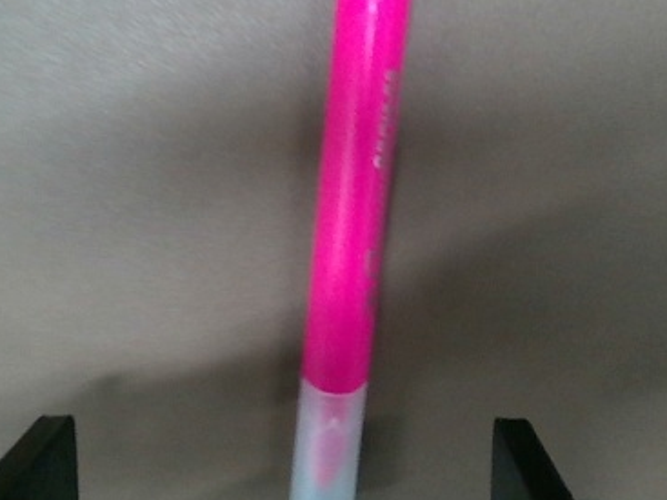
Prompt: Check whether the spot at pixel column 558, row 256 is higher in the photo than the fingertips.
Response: Yes.

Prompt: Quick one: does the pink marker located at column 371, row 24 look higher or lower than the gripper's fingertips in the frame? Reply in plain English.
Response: The pink marker located at column 371, row 24 is higher in the frame.

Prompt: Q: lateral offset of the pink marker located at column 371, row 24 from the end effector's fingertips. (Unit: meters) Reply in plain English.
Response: Taken left-right from the claw, the pink marker located at column 371, row 24 is located 0.019 meters to the right.

